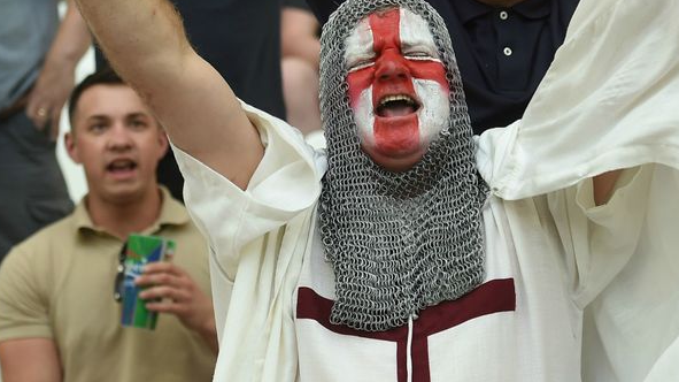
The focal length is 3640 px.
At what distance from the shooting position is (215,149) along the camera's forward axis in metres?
7.04

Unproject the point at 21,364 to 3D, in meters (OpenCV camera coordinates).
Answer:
(-0.87, 0.47, 9.92)

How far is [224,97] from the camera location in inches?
275

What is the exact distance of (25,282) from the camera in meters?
10.1

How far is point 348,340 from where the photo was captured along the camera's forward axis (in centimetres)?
692

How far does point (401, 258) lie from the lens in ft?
22.8

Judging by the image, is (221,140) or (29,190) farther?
(29,190)

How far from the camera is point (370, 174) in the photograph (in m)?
7.14

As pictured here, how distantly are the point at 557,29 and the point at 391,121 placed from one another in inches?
38.8

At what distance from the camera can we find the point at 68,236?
33.7 ft

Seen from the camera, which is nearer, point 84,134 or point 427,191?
point 427,191

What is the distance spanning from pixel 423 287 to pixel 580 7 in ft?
2.18

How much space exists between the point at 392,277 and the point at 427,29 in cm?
55

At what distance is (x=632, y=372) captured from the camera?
7166mm

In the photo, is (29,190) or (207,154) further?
(29,190)

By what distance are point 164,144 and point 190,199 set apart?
3434mm

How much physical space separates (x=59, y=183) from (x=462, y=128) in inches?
192

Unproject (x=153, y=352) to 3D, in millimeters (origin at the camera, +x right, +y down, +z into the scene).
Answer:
(-504, 437, 9860)

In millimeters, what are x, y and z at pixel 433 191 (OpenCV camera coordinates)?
(184, 1, 7112)

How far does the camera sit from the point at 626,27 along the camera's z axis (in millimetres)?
6973

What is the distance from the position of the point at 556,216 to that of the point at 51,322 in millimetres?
3093
